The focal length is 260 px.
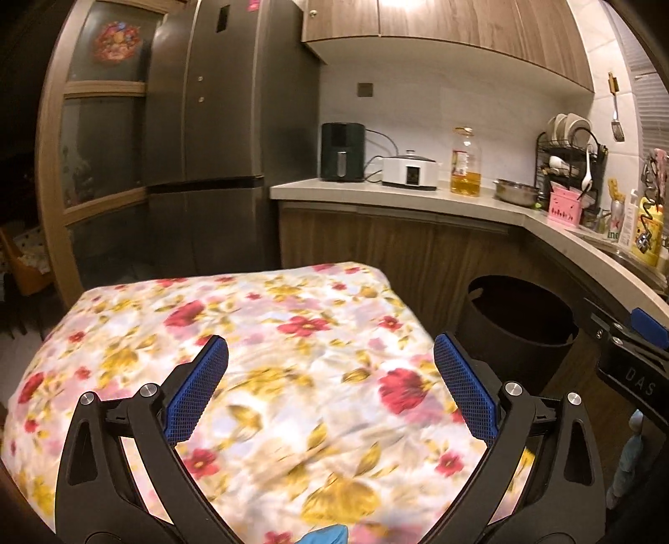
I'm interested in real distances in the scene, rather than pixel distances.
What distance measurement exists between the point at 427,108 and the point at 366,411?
1445 millimetres

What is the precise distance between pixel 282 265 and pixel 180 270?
54.8 cm

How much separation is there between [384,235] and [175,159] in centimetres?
94.6

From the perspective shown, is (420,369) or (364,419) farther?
(420,369)

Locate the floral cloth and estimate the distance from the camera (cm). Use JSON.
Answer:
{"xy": [259, 347], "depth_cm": 33.8}

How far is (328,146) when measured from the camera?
1.137 m

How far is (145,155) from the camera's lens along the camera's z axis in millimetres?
945

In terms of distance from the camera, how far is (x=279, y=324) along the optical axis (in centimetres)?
39.4

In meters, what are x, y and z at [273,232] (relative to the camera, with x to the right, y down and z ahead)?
(-0.241, -0.143, 1.031)

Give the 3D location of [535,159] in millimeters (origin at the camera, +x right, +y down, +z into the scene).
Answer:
(1198, -626, 1033)

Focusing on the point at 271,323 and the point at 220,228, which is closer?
the point at 271,323

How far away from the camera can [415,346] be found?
36.4cm

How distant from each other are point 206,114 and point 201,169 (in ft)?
0.757

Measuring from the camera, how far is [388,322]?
0.428 m

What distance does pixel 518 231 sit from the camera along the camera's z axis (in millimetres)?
759

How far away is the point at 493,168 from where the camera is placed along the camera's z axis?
114.7cm

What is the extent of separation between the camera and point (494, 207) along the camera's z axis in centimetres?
74.7

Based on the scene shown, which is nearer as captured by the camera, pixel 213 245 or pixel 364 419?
pixel 364 419
